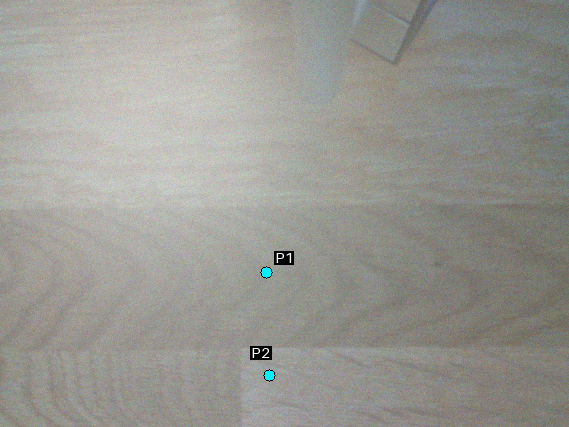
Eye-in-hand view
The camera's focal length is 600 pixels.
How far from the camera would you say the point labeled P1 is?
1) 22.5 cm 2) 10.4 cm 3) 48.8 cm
1
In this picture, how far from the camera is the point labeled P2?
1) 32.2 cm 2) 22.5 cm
2
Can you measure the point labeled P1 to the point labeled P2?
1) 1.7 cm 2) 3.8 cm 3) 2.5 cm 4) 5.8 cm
2
